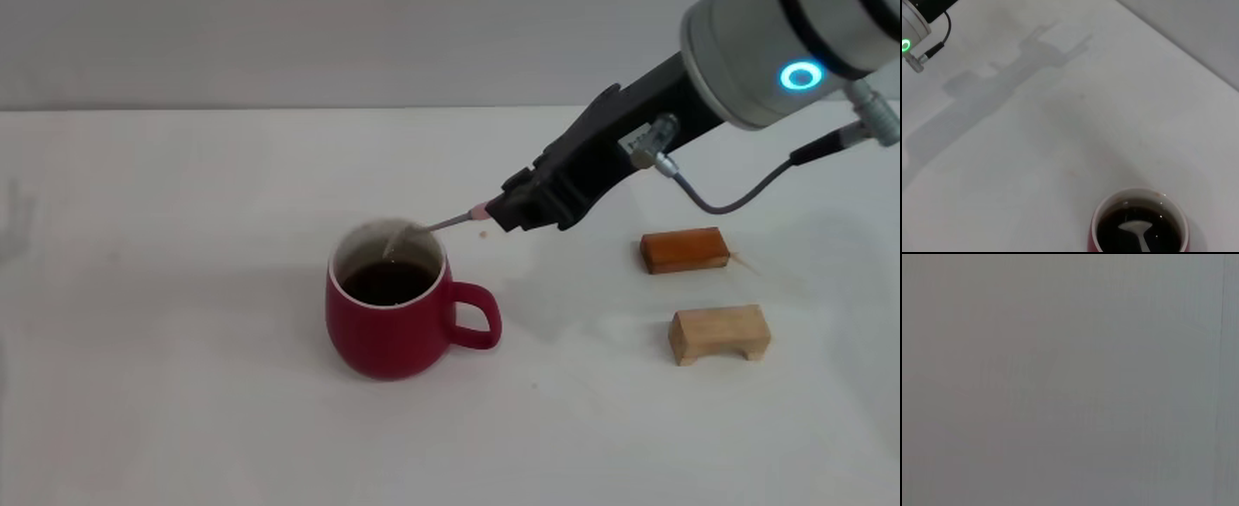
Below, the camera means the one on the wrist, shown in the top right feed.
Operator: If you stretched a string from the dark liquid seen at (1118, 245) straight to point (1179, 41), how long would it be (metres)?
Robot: 0.333 m
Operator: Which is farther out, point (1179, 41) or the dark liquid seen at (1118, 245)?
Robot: point (1179, 41)
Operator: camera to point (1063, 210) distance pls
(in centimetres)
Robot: 40.8 cm
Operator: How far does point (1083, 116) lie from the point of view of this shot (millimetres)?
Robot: 489 mm
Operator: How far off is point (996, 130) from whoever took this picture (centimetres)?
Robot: 48.8 cm
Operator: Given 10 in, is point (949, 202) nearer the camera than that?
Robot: no
